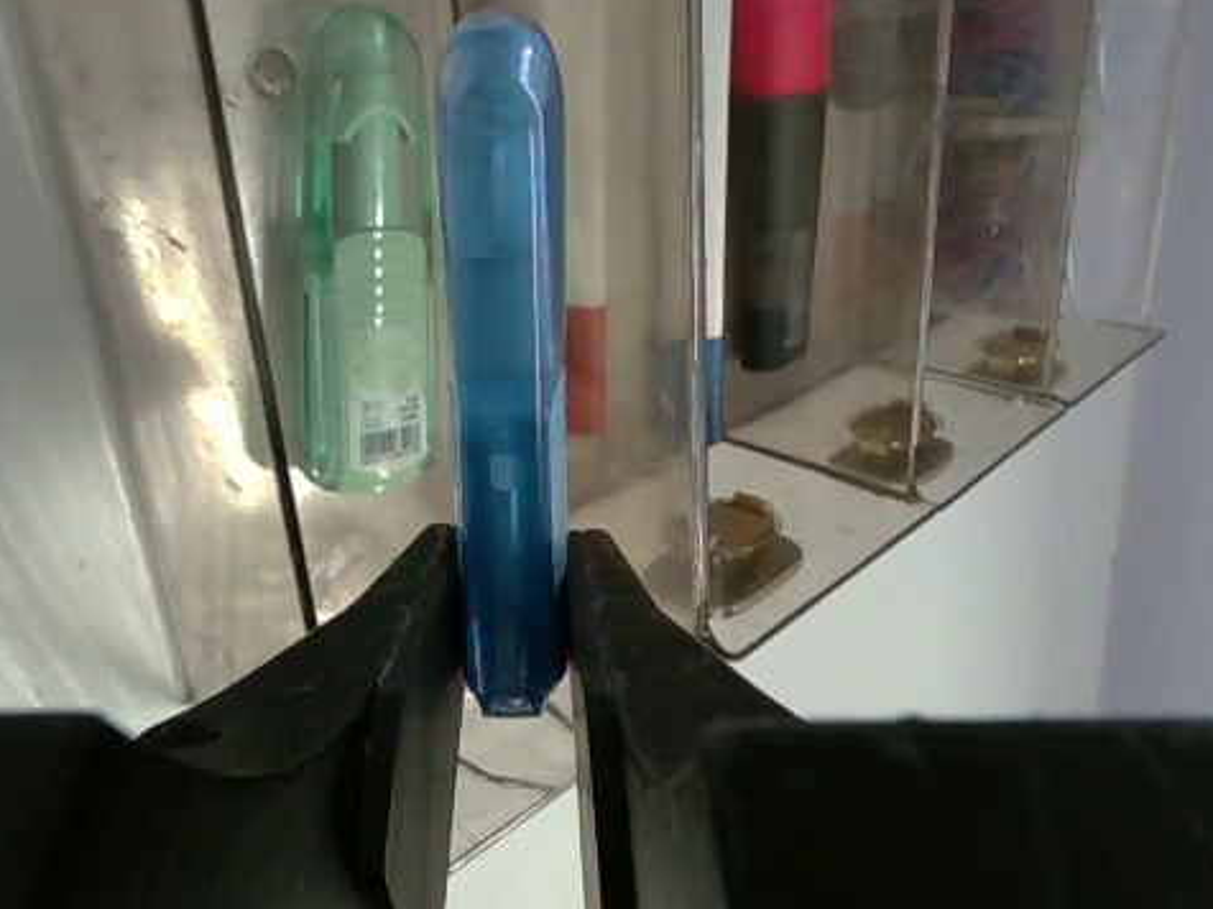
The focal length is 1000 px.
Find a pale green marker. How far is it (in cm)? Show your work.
Pixel: (363, 180)
Opposite edges: (364, 6), (370, 491)
Size in pixels = √((370 − 364)² + (491 − 6)²) = 485 px
Physical size ≈ 8.5 cm
Depth = focal length × physical size ÷ size in pixels = 1000 × 8.5 ÷ 485 = 17.5 cm
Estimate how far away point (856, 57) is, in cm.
27.0
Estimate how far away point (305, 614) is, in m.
0.194
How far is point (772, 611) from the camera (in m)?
0.211
